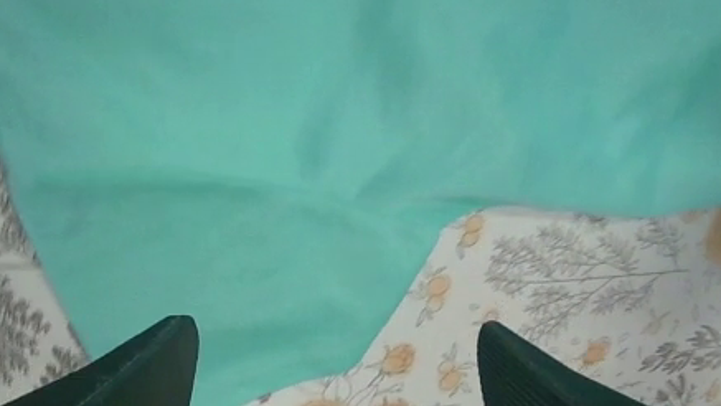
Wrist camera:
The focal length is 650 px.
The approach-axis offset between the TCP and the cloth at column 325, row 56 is 15.0 centimeters.
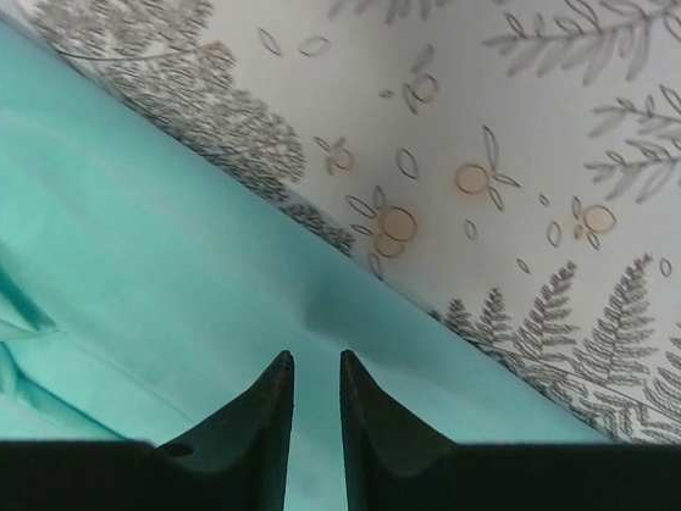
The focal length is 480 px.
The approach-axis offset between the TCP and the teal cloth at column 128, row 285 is 3.5 centimeters.
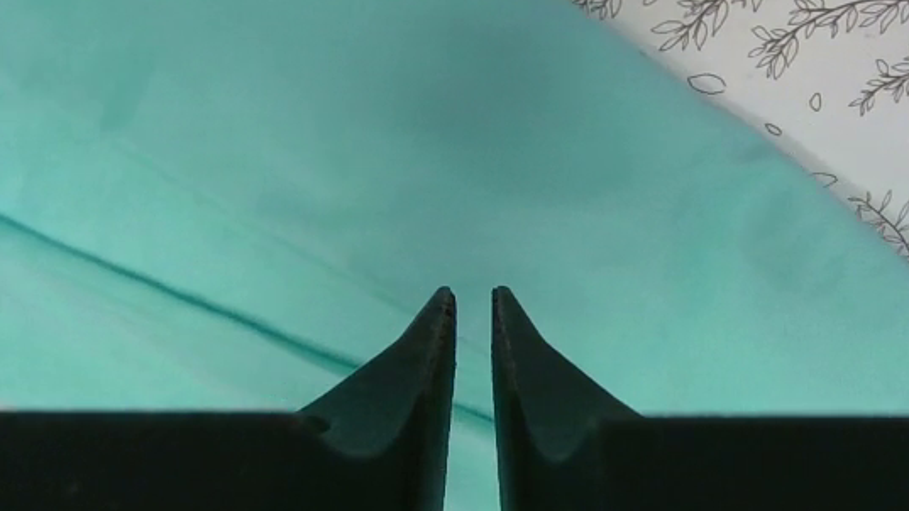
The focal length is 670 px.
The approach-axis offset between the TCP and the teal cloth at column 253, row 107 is 6.7 centimeters.
